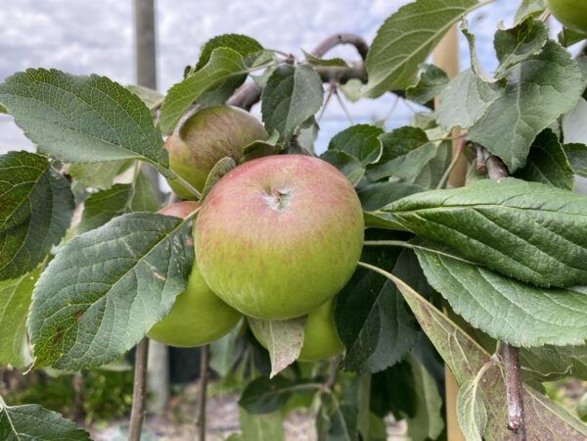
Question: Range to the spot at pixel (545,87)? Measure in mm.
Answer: 435 mm

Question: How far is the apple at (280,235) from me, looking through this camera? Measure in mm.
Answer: 381 mm

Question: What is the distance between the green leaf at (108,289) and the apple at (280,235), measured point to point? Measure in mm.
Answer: 84 mm

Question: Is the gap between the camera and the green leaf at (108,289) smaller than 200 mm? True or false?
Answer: false

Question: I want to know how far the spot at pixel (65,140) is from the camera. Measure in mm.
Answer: 413 mm

